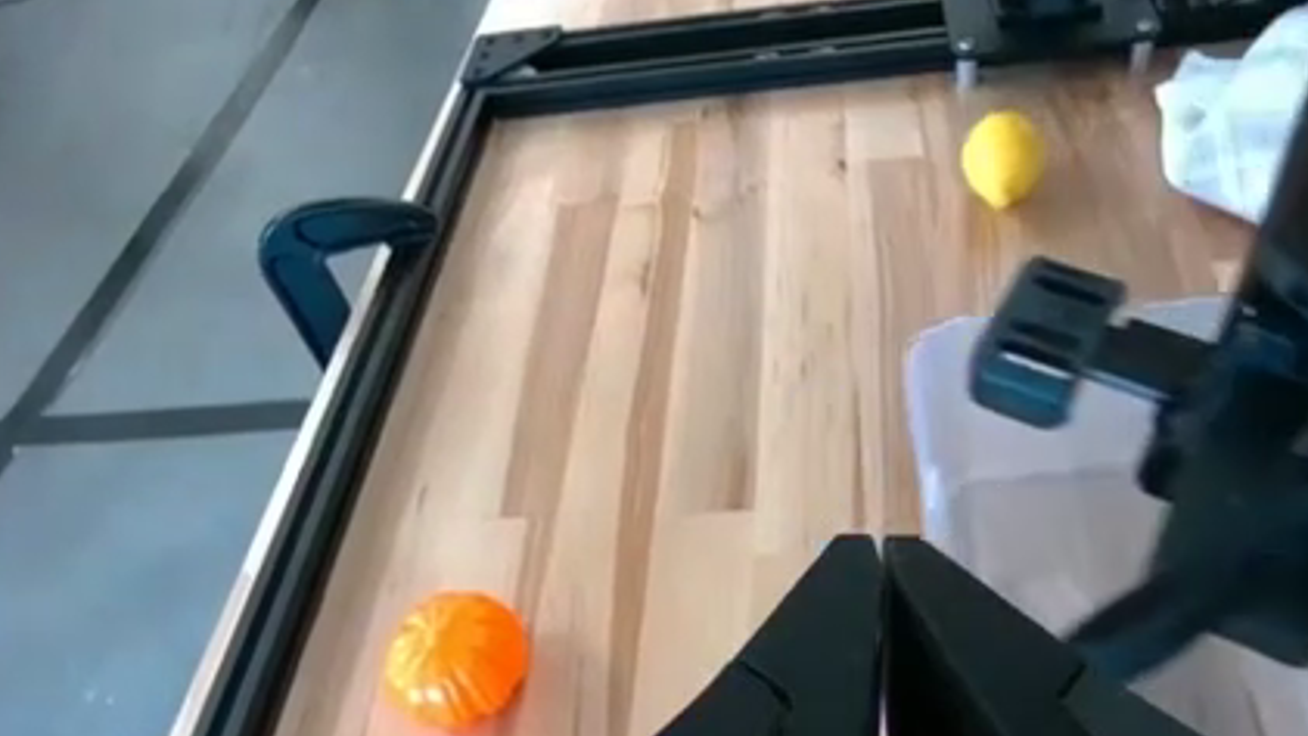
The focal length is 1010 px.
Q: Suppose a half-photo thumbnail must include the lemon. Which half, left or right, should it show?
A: right
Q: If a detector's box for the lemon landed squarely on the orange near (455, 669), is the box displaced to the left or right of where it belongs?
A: left
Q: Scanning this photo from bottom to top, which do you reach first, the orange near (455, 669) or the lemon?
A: the orange
